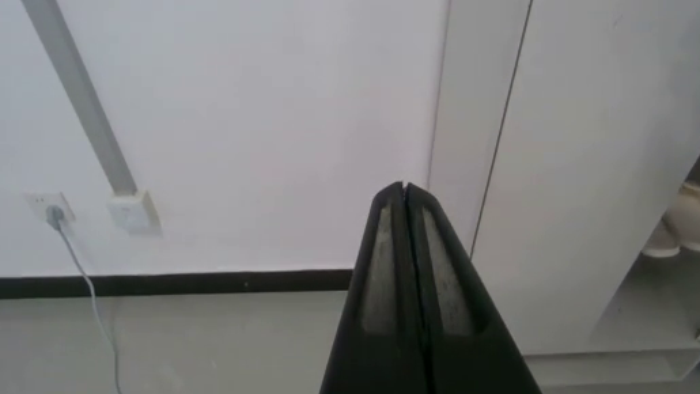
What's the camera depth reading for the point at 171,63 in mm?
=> 669mm.
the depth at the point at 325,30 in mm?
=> 650mm.
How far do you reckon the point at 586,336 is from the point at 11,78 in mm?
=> 996mm.
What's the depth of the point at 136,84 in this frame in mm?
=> 687mm.
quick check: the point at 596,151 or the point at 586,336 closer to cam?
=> The point at 596,151.
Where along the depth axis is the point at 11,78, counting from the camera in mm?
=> 675mm.
